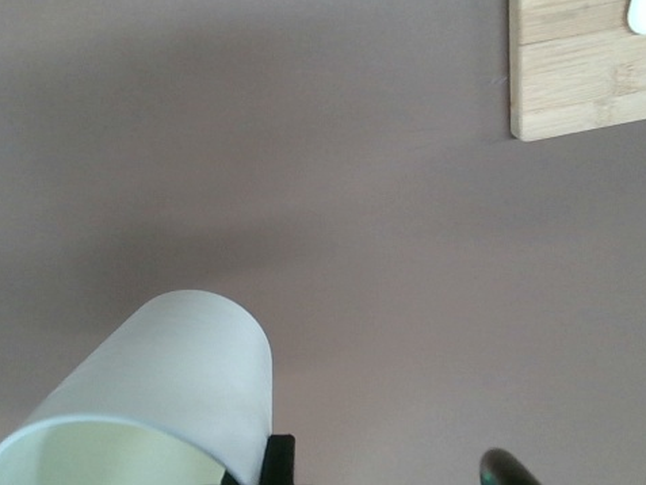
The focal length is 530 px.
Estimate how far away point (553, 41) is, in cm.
28.3
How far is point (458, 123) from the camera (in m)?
0.317
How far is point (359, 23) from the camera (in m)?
0.290
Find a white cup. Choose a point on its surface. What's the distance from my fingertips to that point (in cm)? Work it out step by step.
Where the fingertips would meet: at (263, 461), depth ≈ 16.4 cm
White cup: at (164, 411), depth ≈ 14.2 cm
Ahead = object depth - fingertip depth = 14.2 - 16.4 = -2.2 cm
Right of the fingertips ≈ -2.5 cm
Down from the fingertips ≈ -2.2 cm
Distance = √(ahead² + right² + down²) = √((-2.2)² + (-2.5)² + (-2.2)²) = 4.0 cm
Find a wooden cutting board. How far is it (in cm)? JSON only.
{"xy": [583, 72], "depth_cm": 29.1}
